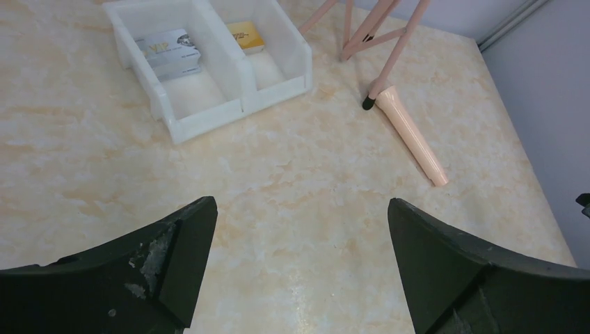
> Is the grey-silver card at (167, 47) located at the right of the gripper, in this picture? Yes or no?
No
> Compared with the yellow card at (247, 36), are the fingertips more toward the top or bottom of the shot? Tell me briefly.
The fingertips are closer to the bottom edge than the yellow card at (247, 36).
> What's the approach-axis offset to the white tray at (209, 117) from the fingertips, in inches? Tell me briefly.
8.8 inches forward.
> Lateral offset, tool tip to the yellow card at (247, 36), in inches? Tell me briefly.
Estimate: 3.5 inches to the left.
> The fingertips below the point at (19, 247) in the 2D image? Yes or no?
No.
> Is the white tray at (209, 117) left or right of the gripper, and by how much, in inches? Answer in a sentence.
My estimate is 4.7 inches to the left.
